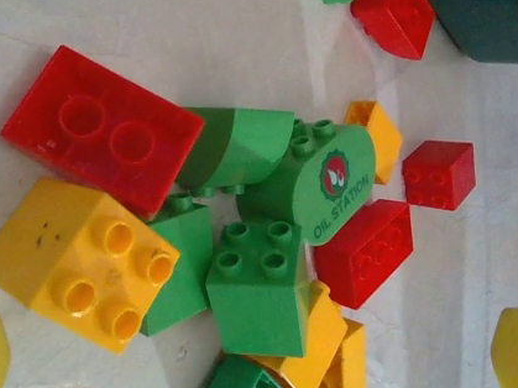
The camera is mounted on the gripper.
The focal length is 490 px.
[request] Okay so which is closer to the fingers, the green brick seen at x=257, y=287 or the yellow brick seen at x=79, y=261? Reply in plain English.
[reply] The yellow brick, it's closer.
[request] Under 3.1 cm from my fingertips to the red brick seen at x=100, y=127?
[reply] No.
